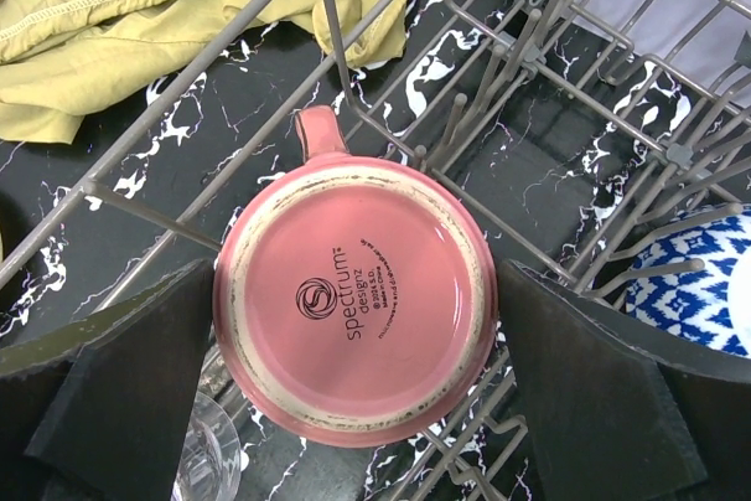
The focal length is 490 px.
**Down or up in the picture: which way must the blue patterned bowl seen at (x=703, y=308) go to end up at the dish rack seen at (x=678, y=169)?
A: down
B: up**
B

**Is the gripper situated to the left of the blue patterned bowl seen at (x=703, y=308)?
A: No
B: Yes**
B

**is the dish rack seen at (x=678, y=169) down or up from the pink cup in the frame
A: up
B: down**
A

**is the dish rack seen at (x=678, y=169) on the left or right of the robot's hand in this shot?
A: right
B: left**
A

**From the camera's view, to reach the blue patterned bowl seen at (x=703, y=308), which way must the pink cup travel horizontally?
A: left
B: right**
B

